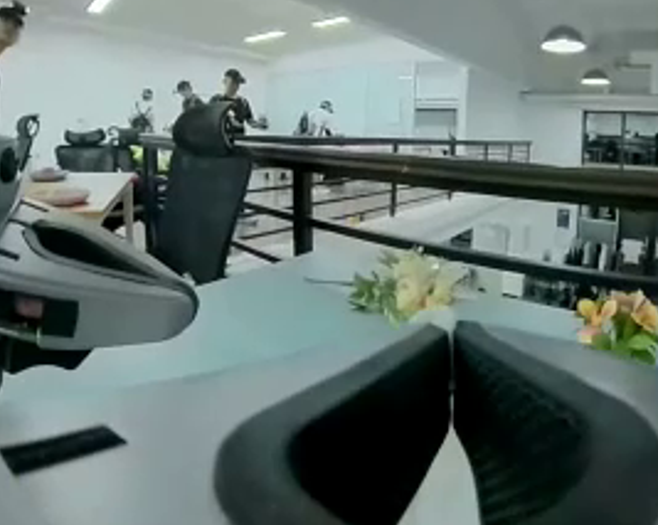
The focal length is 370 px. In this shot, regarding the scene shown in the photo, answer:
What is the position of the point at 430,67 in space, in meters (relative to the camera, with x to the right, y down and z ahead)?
(1.448, -2.991, 5.096)

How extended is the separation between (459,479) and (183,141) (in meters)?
1.35

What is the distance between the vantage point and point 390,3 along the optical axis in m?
3.14

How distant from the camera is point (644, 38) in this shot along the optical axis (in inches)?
130.90

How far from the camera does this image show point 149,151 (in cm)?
223.9

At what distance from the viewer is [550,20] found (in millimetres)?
3878

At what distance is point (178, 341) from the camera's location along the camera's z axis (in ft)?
2.00

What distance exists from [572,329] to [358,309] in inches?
14.63

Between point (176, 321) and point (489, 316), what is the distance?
551mm

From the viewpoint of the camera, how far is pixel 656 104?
12.875 ft

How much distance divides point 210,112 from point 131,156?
229.2 cm

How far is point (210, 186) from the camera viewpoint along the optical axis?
126.6 cm

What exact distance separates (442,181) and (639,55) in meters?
5.54

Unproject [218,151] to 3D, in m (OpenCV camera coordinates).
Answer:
(-0.373, -0.341, 1.225)

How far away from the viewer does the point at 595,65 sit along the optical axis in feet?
13.90

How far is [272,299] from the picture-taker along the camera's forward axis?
2.453ft

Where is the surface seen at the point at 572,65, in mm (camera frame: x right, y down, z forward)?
(3857, -3096, 4530)

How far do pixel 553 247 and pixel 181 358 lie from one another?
7.36 meters
